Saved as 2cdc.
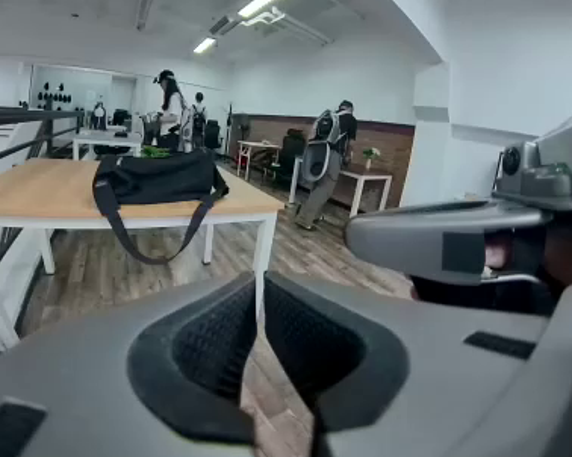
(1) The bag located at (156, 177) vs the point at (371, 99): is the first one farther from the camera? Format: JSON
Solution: {"result": false}
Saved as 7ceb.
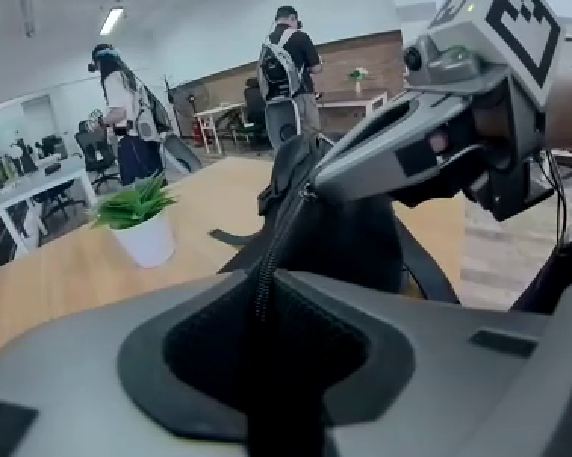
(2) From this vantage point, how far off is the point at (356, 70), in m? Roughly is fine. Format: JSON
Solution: {"result_m": 2.2}
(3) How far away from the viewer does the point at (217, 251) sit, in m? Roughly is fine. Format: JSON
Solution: {"result_m": 0.4}
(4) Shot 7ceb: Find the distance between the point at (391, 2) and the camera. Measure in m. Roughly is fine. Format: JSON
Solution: {"result_m": 1.6}
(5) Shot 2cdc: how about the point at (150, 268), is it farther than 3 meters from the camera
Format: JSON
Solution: {"result": false}
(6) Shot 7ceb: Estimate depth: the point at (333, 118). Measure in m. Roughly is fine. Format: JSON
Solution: {"result_m": 2.9}
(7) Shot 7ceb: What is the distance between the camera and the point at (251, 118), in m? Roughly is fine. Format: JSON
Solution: {"result_m": 3.3}
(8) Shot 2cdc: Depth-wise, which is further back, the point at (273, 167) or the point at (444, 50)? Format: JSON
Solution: {"result": "point at (273, 167)"}
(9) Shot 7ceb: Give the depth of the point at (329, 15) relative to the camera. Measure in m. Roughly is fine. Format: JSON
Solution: {"result_m": 2.0}
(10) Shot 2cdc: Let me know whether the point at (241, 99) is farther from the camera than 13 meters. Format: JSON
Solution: {"result": false}
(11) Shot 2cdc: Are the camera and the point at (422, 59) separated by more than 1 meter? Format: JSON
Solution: {"result": true}
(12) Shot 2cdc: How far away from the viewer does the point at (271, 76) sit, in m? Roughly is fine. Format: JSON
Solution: {"result_m": 4.2}
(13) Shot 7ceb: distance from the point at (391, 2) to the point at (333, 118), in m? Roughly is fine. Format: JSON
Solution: {"result_m": 1.6}
